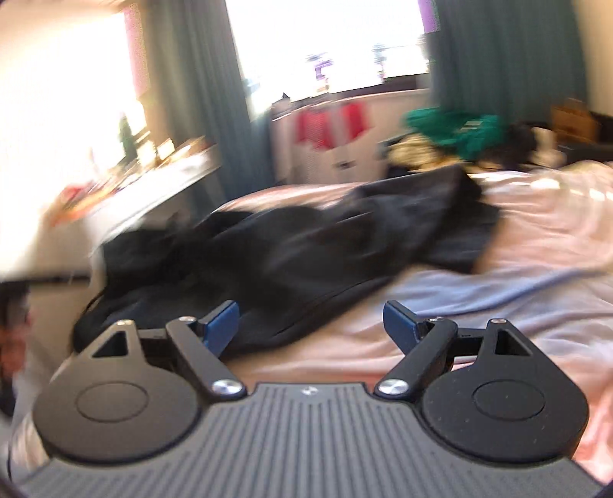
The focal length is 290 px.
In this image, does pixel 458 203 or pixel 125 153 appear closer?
pixel 458 203

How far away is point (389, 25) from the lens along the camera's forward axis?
144.6cm

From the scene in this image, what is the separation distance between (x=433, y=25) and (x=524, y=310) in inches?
65.63

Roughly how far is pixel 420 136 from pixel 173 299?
1479mm

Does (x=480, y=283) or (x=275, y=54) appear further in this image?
(x=275, y=54)

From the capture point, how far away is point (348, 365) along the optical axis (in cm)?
30.7

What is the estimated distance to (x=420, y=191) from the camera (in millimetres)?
554

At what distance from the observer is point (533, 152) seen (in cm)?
104.4

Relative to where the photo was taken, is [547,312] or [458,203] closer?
[547,312]

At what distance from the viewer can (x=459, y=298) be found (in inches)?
13.06

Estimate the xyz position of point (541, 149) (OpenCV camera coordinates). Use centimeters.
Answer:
(113.4, -45.9, 101.5)

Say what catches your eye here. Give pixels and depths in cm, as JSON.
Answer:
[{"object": "garment", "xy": [306, 249], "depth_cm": 44.0}]

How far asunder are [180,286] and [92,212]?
37.70 inches

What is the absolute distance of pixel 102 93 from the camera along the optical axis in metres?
1.312

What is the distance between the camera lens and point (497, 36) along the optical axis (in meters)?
1.093

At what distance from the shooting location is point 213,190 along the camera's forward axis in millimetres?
2029

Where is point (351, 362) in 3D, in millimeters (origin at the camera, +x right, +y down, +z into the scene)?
(44, 141, 309)

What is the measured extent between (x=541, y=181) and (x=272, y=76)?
1.878 metres
